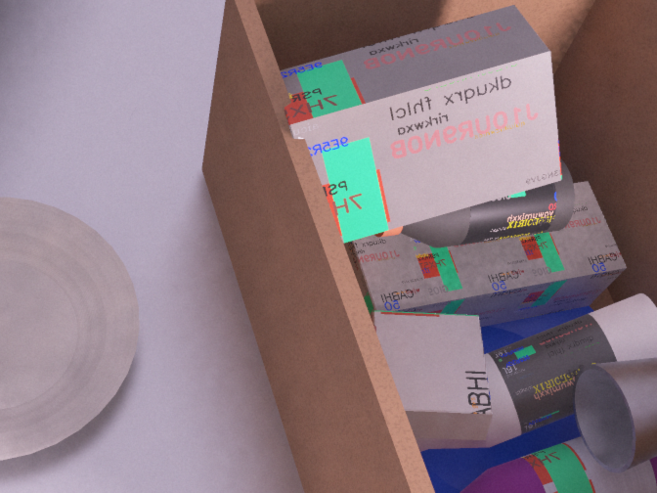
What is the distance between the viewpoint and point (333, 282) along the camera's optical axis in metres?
0.64

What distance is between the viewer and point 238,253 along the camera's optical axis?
2.787 feet

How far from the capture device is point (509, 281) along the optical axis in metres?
0.81

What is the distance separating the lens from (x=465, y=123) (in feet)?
2.27

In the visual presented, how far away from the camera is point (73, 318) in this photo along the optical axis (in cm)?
82.9

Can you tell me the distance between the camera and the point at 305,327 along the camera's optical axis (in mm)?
711

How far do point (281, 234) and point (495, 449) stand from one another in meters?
0.24

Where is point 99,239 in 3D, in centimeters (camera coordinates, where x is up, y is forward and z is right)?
(0.5, 84.0, -16.8)

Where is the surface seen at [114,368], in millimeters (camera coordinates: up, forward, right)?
(-85, 798, -149)

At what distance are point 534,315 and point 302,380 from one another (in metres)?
0.22

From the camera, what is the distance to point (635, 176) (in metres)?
0.85

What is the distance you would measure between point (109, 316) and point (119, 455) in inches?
3.95

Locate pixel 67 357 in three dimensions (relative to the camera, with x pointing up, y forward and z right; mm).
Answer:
(-79, 814, -185)

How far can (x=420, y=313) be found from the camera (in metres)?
0.77

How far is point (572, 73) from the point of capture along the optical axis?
2.976 feet
